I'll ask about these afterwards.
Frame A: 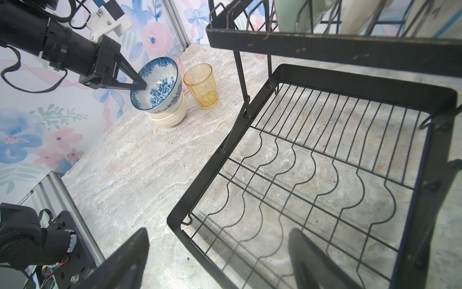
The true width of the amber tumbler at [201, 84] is 7.3 cm.
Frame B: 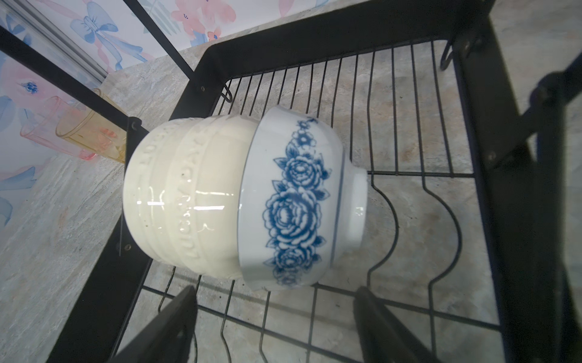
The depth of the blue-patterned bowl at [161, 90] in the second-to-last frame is 36.7 cm.
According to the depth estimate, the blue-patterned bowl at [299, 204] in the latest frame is 9.1 cm from the camera.
